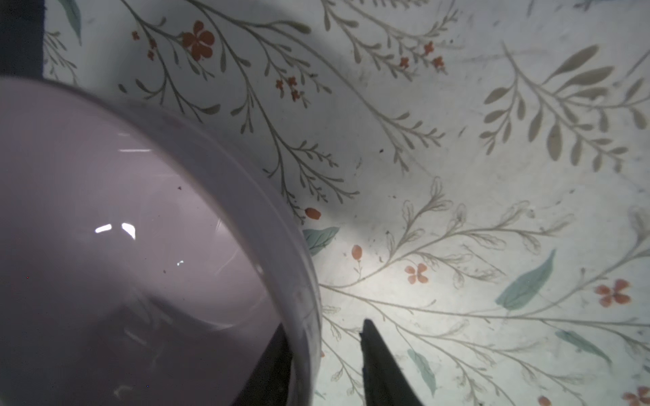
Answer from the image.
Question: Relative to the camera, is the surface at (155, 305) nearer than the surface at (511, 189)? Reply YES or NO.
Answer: NO

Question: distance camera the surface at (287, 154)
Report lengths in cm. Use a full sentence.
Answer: Measured from the camera, the surface at (287, 154) is 11.5 cm away.

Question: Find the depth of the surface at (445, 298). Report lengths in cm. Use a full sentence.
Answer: The z-distance from the camera to the surface at (445, 298) is 12.1 cm.

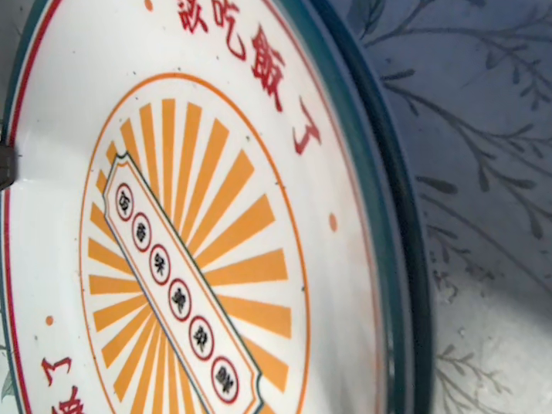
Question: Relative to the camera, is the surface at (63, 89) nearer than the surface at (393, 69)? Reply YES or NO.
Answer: NO

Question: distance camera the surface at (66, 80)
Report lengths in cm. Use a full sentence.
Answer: Measured from the camera, the surface at (66, 80) is 19.1 cm away.

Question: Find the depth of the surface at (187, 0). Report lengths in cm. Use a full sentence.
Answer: The z-distance from the camera to the surface at (187, 0) is 14.1 cm.

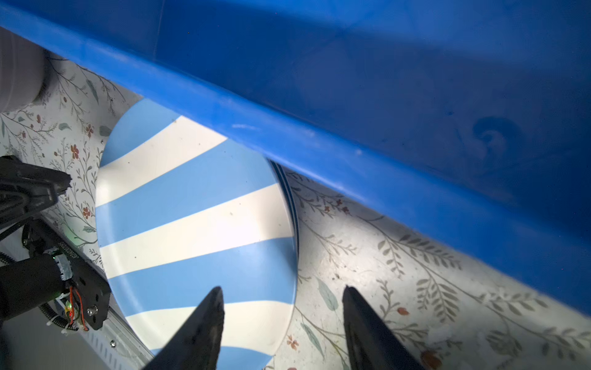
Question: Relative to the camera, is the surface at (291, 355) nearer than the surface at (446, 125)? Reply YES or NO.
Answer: NO

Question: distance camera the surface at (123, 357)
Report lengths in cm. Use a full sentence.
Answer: Measured from the camera, the surface at (123, 357) is 27.8 cm away.

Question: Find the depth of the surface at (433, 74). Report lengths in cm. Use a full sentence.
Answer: The z-distance from the camera to the surface at (433, 74) is 11.6 cm.

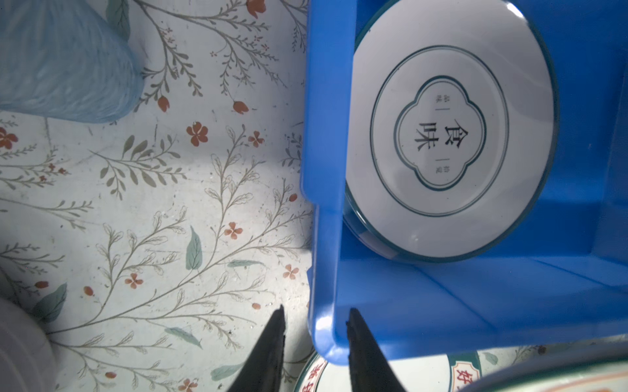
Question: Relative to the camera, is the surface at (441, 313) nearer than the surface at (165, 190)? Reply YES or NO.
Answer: YES

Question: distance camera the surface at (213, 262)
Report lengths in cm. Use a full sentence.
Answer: Measured from the camera, the surface at (213, 262) is 19.0 cm away.

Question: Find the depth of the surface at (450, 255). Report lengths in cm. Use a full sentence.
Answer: The z-distance from the camera to the surface at (450, 255) is 17.7 cm.

